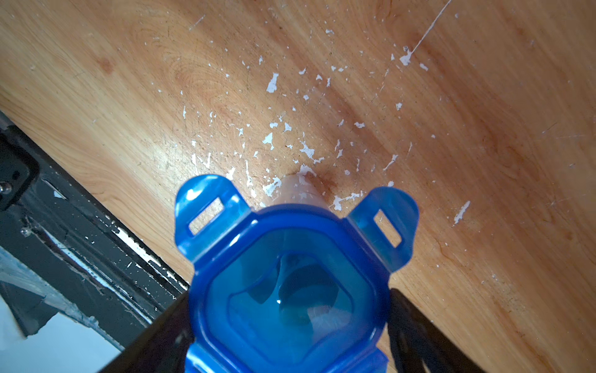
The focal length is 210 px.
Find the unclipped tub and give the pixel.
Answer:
(290, 290)

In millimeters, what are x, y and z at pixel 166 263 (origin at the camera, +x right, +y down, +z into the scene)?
(-150, 91, 252)

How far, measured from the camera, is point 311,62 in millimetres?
217

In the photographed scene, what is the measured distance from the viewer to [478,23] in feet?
0.693

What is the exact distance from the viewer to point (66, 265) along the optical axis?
25.1cm

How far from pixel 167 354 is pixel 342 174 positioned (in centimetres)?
20.2

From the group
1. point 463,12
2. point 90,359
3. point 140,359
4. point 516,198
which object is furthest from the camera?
point 90,359

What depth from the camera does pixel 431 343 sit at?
65 mm

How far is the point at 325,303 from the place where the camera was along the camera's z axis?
8.7cm

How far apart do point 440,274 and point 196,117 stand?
0.334m

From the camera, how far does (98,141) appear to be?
0.749ft

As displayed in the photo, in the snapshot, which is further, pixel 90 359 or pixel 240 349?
pixel 90 359

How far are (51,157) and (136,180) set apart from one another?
96 mm

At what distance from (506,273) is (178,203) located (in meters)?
0.368

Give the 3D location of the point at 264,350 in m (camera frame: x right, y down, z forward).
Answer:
(-0.011, 0.064, 0.085)

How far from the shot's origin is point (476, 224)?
0.246 meters

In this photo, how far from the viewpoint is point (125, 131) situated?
0.227 m
